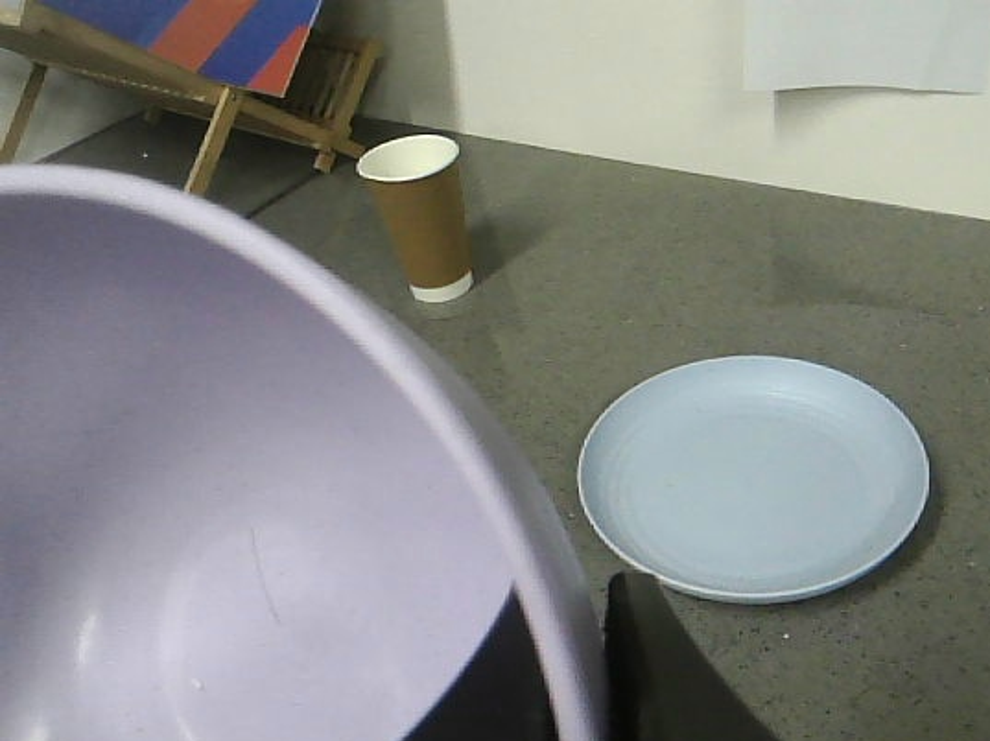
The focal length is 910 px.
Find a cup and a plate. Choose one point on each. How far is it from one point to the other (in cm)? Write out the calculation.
Cup: at (412, 174), depth ~ 83.7 cm
Plate: at (743, 478), depth ~ 61.5 cm
Offset in the image plane ~ 37.6 cm
Depth offset = 83.7 - 61.5 = 22.2 cm
Straight-line distance = sqrt(offset in the image plane**2 + depth offset**2) = sqrt(37.6**2 + 22.2**2) = 43.7 cm
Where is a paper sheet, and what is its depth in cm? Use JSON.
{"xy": [904, 45], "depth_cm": 78.0}
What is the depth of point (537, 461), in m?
0.67
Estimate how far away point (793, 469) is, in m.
0.61
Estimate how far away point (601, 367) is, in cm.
74.4
